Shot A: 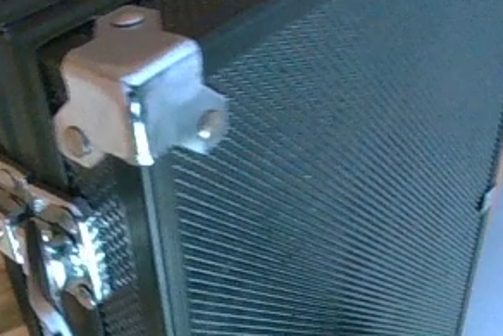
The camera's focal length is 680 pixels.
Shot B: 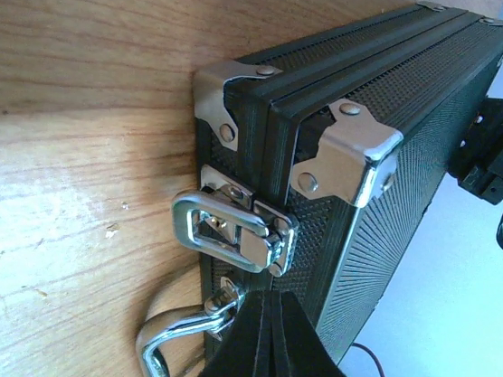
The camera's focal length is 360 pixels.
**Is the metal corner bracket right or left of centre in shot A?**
Left

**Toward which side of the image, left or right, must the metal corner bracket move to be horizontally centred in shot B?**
Left

